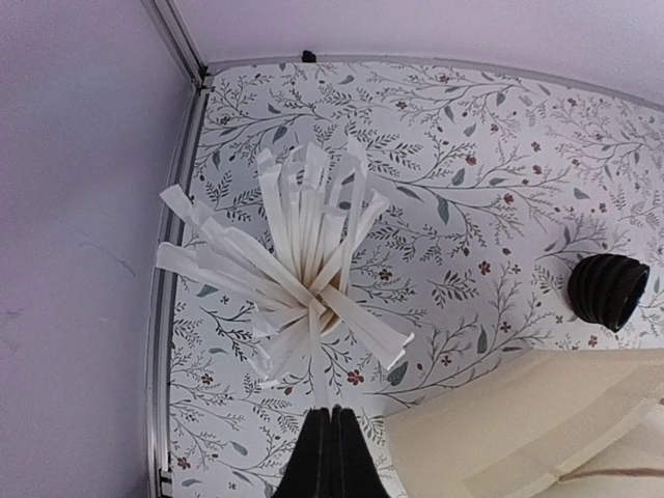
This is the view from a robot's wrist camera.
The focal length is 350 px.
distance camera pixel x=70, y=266 0.306 metres.
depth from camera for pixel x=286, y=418 Around 0.380 metres.
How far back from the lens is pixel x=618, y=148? That's 0.447 metres.
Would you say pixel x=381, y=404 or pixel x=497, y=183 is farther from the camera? Pixel x=497, y=183 is more distant.
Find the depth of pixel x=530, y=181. 0.439 metres or so.
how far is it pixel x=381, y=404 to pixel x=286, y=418 I get 0.112 metres.
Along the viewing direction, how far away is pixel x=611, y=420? Looks like 0.137 metres.
